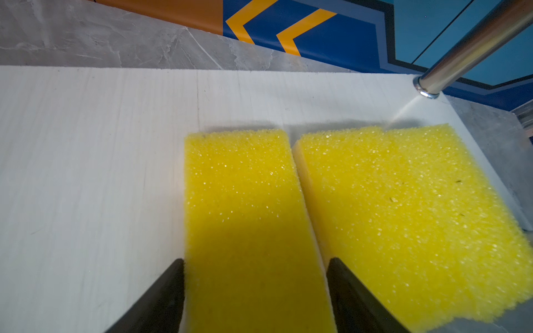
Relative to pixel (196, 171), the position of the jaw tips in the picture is lower.
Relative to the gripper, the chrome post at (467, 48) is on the right.
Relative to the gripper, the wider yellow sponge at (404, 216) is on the right.
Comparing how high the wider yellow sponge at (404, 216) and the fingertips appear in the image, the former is higher.
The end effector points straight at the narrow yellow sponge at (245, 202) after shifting 7 millimetres left and 21 millimetres up.
